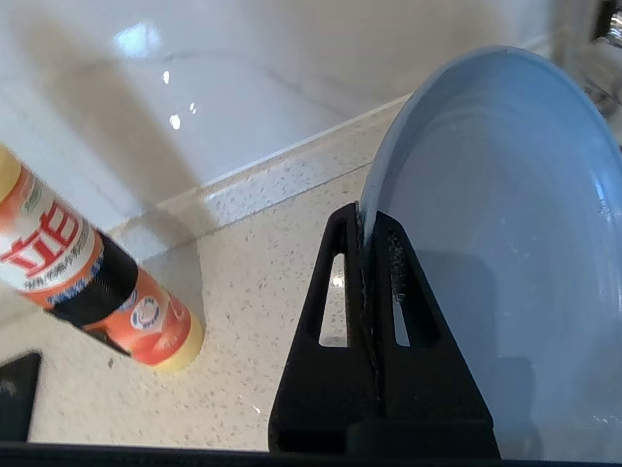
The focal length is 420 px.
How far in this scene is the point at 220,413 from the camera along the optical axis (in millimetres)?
310

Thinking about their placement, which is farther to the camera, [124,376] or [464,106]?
[124,376]

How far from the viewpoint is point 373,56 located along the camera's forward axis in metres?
0.35

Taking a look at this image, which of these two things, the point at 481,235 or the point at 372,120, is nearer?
the point at 481,235

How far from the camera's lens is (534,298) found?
19.2 centimetres

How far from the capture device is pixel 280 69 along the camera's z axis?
0.34 m

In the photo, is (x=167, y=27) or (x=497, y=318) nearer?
(x=497, y=318)

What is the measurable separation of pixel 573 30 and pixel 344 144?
216 mm

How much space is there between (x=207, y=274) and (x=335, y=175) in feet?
0.52

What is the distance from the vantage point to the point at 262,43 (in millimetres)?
327

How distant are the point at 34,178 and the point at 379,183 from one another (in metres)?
0.19

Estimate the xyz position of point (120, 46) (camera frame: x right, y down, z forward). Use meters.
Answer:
(-0.137, -0.135, 0.306)

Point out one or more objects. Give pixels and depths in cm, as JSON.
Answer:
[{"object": "plate", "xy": [519, 246], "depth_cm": 18.9}, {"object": "orange detergent bottle", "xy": [53, 260], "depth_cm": 23.0}]

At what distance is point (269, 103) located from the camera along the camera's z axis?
1.189 feet

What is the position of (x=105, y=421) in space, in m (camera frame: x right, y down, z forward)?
(-0.164, 0.150, 0.336)

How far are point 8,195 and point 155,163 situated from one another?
0.583 feet

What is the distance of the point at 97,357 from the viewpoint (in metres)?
0.38

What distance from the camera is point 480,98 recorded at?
171 millimetres
